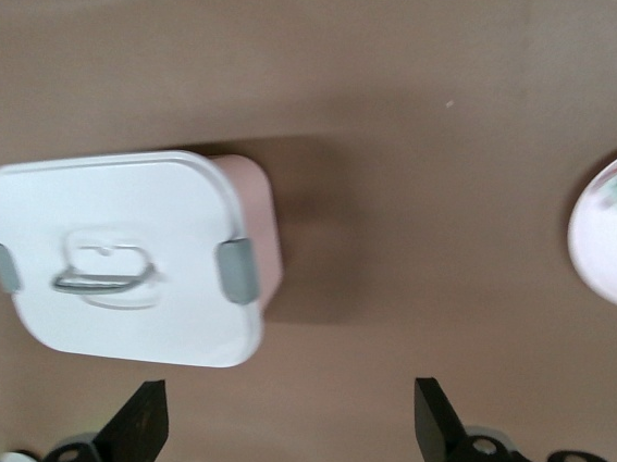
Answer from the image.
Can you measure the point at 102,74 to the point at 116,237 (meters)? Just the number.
0.256
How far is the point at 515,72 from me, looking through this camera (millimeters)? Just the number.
416
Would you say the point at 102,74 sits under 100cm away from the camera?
yes
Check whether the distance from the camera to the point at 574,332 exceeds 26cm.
yes
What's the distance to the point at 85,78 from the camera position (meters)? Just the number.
0.576
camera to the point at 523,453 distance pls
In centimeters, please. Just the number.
55.4
